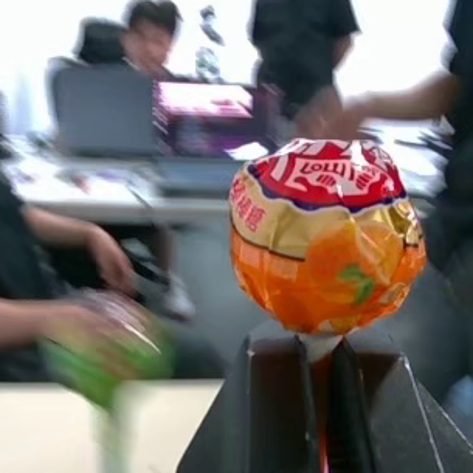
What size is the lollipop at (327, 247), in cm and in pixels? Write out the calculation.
Actual span ≈ 2.8 cm
Edges: (285, 147), (360, 326)
Span in pixels = √((360 − 285)² + (326 − 147)²) = 194 px
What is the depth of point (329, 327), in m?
0.083
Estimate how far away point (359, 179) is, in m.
0.082
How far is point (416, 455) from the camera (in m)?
0.067
